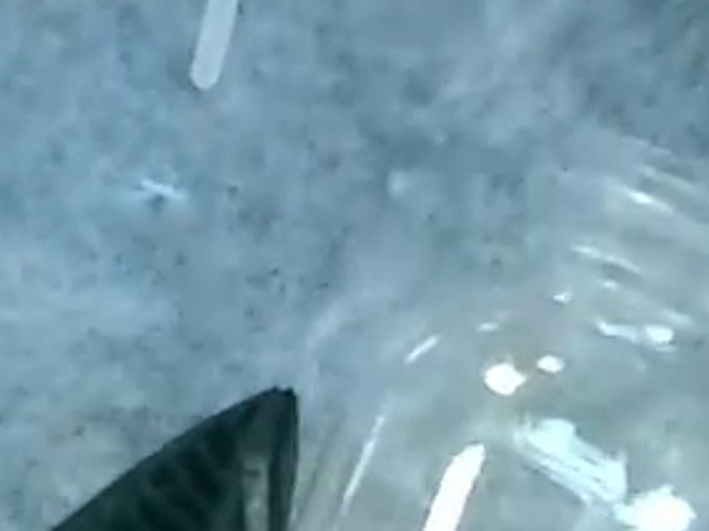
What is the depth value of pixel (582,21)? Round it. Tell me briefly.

Pixel (582,21) sits about 12 cm away.

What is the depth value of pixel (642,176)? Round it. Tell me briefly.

Pixel (642,176) sits about 12 cm away.

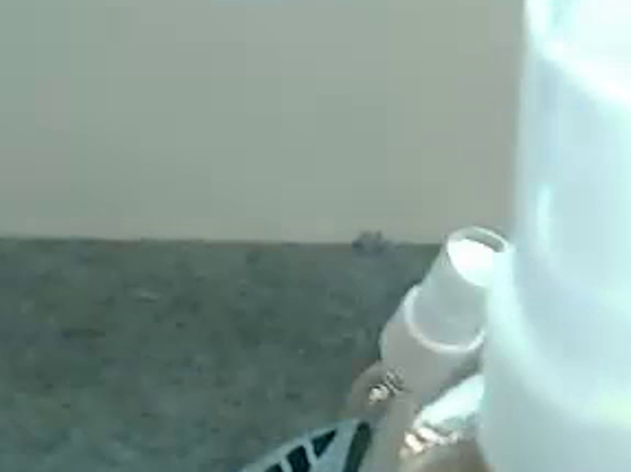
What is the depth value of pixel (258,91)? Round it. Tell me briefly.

Pixel (258,91) sits about 44 cm away.

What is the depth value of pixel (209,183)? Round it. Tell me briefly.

Pixel (209,183) sits about 47 cm away.

